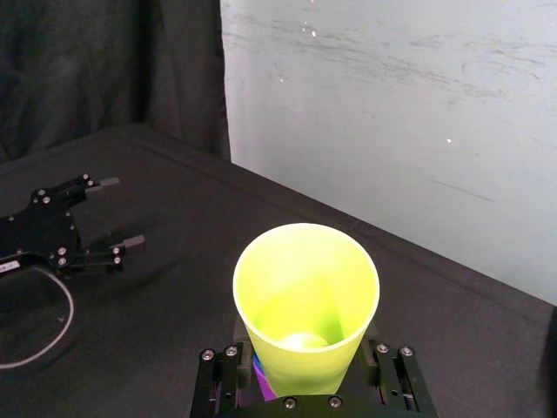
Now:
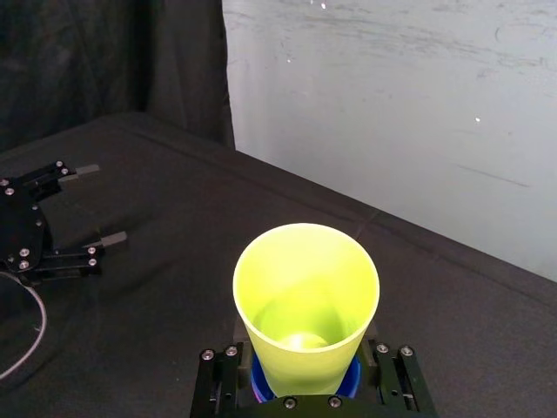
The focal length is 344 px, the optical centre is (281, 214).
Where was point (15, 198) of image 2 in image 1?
[50, 206]
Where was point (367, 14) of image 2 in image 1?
[353, 43]
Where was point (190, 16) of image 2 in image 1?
[191, 38]
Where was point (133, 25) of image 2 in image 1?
[138, 45]
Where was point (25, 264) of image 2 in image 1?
[63, 260]
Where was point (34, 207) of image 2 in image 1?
[67, 213]
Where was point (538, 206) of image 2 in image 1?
[501, 219]
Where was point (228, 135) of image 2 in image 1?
[223, 147]
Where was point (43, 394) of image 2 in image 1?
[68, 372]
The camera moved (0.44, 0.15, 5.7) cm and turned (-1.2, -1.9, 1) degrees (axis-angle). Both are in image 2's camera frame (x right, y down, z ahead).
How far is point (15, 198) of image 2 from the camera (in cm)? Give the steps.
Match in image 1: (50, 206)
Lens distortion: small
With the camera's turn undone = (50, 206) rotated by (1.2, 1.9, -1) degrees = (66, 203)
Parallax in x = 66 - 15 = 51 px
Pixels from centre = 66 - 281 = -215 px
Depth = (focal length × move right - pixels from centre × move ahead) / parallax = (344 × 0.44 - (-215) × 5.7) / 51 = (151.36 - (-1225.5)) / 51 = 1376.86 / 51 = 27.0 cm
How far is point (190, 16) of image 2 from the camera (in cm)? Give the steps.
Match in image 1: (191, 38)
Lens distortion: small
With the camera's turn undone = (191, 38) rotated by (1.2, 1.9, -1) degrees = (199, 32)
Parallax in y = 32 - 16 = 16 px
Pixels from centre = 32 - 214 = -182 px
Depth = (focal length × move down - pixels from centre × move ahead) / parallax = (344 × 0.15 - (-182) × 5.7) / 16 = (51.6 - (-1037.4)) / 16 = 1089 / 16 = 68.1 cm
